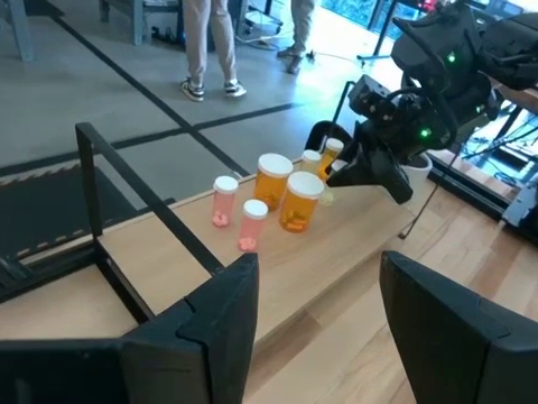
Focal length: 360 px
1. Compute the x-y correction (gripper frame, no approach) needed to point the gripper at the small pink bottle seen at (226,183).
left: 78 mm, down: 61 mm
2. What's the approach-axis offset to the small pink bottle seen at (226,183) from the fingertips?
around 296 mm
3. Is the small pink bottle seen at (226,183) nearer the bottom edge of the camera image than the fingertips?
no
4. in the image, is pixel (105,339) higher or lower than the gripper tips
lower
